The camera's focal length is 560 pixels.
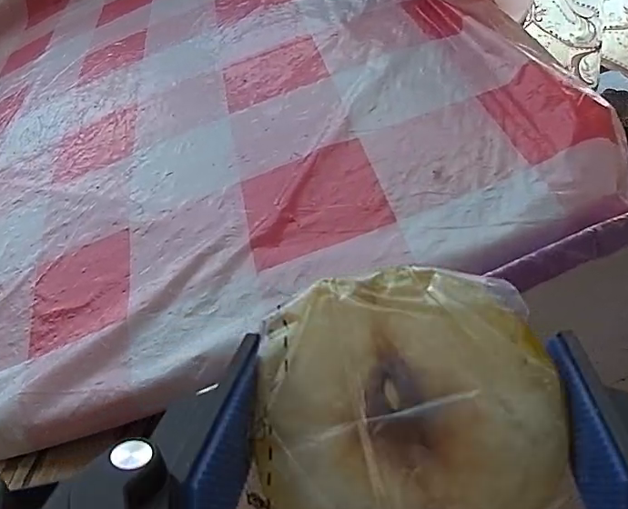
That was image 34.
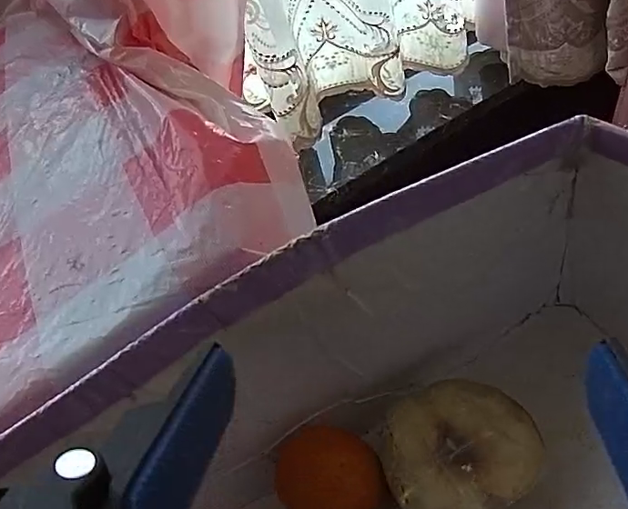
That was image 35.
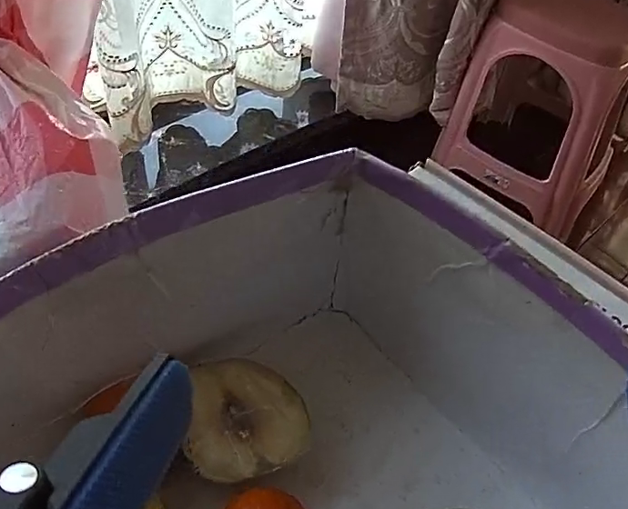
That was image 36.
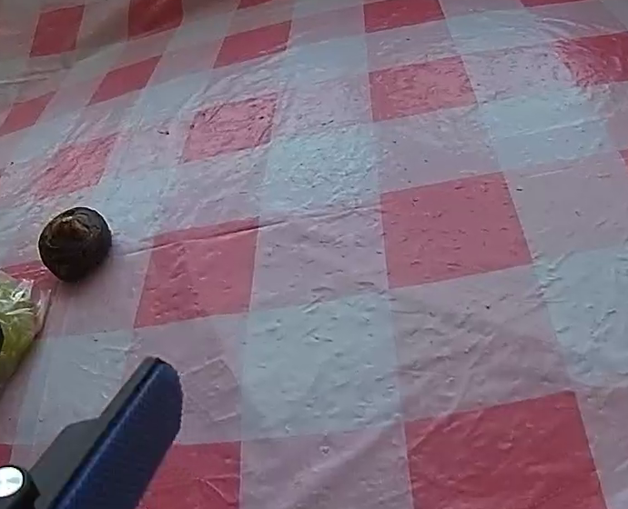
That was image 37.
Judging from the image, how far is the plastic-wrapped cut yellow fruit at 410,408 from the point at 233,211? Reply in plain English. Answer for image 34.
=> 157 millimeters
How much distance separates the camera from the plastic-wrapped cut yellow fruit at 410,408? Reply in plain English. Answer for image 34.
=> I'd estimate 100 millimeters.
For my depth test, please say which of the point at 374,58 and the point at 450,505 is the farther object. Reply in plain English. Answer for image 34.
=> The point at 374,58 is further away.
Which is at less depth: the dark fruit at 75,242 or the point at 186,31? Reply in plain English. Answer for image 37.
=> The dark fruit at 75,242, by the look of it.
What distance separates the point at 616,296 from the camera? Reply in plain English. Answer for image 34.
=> Depth: 200 millimeters.
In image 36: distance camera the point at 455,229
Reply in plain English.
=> The point at 455,229 sits about 225 millimeters away.
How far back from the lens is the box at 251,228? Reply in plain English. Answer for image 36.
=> Estimated at 242 millimeters.
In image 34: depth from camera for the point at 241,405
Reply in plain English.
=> I'd estimate 103 millimeters.
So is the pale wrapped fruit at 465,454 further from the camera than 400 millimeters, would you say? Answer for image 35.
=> No.
